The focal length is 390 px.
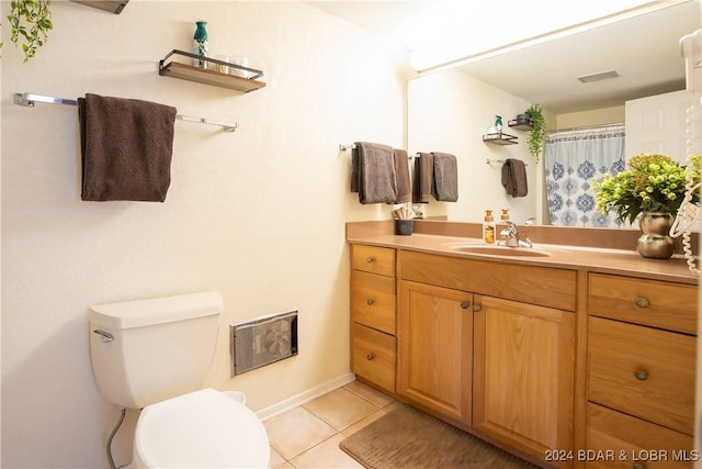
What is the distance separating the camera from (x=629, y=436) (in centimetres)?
127

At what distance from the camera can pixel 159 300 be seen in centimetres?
151

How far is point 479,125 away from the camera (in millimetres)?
2289

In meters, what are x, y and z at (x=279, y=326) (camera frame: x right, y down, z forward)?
(-0.36, 0.46, 1.98)

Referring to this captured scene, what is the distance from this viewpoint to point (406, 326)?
1.98 m

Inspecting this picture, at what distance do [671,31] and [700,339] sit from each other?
1.78m

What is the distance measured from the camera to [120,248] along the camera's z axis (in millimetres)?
1479

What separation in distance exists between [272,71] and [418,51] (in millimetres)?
1069

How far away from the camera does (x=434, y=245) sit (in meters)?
1.98

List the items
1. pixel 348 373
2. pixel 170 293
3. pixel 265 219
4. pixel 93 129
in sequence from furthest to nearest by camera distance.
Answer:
pixel 348 373
pixel 265 219
pixel 170 293
pixel 93 129

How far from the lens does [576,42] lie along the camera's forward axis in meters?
1.84

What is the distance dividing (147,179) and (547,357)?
63.0 inches

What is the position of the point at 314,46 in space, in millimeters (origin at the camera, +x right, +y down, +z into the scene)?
(-192, -978, 2049)

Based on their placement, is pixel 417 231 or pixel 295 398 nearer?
pixel 295 398

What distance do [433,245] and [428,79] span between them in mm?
1149

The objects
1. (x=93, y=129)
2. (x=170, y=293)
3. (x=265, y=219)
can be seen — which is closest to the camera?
(x=93, y=129)

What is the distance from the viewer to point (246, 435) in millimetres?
1147

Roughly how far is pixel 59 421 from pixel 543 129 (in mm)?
2428

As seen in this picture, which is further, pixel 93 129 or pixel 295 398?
pixel 295 398

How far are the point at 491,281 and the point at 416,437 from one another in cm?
80

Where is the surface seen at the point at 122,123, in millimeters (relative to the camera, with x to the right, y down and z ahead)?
(-789, -382, 1354)

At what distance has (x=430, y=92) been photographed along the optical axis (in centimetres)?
248

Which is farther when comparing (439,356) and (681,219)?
(439,356)
